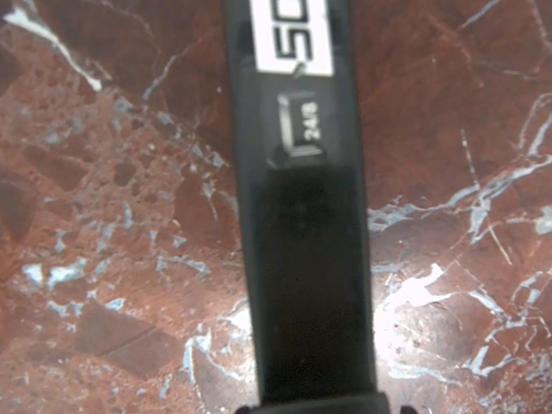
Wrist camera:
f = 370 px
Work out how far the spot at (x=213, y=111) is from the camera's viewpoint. 4.3 inches.
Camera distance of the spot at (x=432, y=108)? 4.1 inches.
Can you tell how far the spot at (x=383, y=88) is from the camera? 4.1 inches.
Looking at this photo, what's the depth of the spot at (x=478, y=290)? 4.6 inches.
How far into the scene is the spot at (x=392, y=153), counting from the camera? 4.3 inches.
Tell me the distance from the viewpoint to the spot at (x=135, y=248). 4.8 inches.
